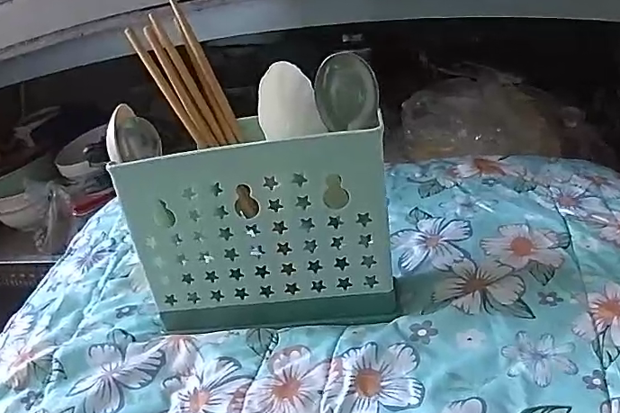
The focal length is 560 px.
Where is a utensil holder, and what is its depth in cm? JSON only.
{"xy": [257, 231], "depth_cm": 36.6}
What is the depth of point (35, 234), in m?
0.833
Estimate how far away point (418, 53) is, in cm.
88.5
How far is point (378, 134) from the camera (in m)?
0.326
